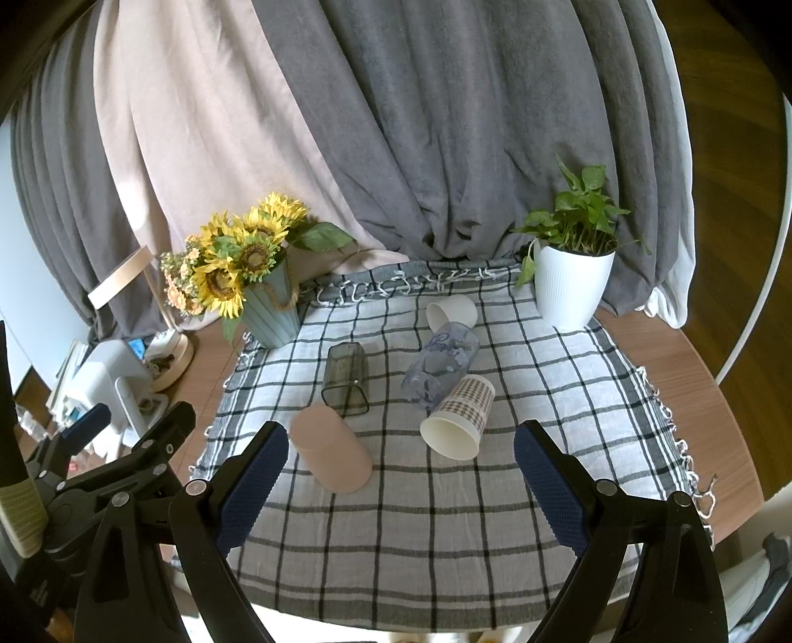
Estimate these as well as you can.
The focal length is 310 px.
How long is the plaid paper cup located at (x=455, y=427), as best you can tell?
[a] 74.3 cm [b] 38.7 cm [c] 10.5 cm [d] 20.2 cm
[c]

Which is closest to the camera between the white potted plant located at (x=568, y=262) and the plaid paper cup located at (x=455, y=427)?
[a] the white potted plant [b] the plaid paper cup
[b]

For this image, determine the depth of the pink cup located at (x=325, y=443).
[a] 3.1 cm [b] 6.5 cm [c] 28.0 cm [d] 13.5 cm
[c]

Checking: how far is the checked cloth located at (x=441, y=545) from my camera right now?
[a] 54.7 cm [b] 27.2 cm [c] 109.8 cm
[b]

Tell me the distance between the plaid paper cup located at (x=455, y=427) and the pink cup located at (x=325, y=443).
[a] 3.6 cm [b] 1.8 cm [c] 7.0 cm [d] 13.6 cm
[d]

